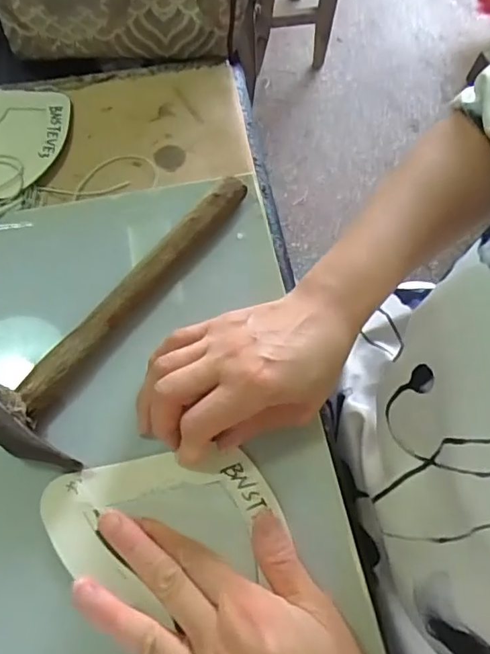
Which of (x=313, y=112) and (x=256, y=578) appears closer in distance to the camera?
(x=256, y=578)

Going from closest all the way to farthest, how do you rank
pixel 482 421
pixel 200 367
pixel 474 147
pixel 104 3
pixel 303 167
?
pixel 482 421
pixel 200 367
pixel 474 147
pixel 104 3
pixel 303 167

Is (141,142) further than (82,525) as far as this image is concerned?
Yes

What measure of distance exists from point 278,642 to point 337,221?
1200mm

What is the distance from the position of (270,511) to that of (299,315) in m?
0.114

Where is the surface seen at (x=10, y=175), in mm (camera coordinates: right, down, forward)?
(-195, -125, 411)

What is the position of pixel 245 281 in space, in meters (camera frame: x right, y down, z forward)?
(0.000, -0.036, 0.400)

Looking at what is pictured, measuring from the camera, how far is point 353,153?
1439 mm

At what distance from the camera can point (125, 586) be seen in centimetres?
30.3

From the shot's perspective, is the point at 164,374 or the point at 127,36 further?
the point at 127,36

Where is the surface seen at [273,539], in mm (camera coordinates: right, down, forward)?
(15, 114, 302)

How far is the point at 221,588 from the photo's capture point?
284 millimetres

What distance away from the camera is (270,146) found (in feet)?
4.677

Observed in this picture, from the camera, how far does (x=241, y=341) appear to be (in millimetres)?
311

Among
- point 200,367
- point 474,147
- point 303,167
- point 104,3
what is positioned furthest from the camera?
point 303,167

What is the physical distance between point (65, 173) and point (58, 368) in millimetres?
190

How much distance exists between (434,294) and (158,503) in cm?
19.4

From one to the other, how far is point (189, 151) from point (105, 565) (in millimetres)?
318

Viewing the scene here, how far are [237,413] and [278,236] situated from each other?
0.195m

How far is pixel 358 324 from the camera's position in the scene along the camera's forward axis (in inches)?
12.93

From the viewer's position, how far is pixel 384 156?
1444 mm

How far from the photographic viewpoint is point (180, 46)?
0.473 m

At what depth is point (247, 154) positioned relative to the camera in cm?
44.6
